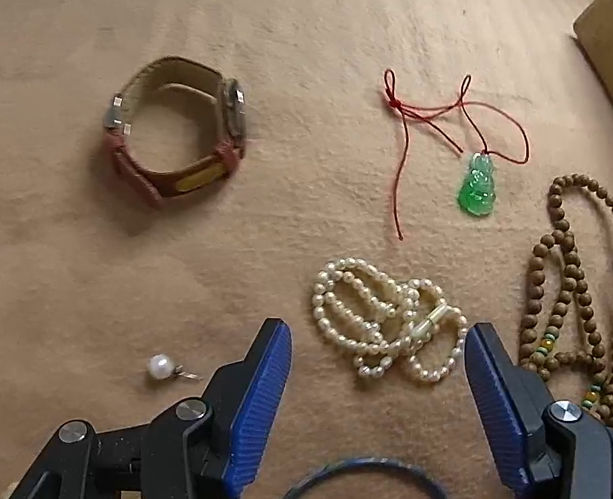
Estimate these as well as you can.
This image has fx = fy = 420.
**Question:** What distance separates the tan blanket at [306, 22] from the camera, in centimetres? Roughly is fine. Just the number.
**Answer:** 19

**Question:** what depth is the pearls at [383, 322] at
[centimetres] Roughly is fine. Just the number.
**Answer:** 15

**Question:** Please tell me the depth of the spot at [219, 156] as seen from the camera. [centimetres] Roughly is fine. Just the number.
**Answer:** 14

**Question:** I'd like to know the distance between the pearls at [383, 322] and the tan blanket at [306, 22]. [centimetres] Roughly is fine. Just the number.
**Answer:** 15

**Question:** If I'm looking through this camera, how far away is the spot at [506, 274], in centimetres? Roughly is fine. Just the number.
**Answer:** 16

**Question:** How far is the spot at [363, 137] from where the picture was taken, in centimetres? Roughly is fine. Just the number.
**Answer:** 17

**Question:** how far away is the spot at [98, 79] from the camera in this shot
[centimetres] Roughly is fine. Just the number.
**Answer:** 17

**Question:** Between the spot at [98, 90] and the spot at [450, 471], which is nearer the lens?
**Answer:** spot at [450, 471]

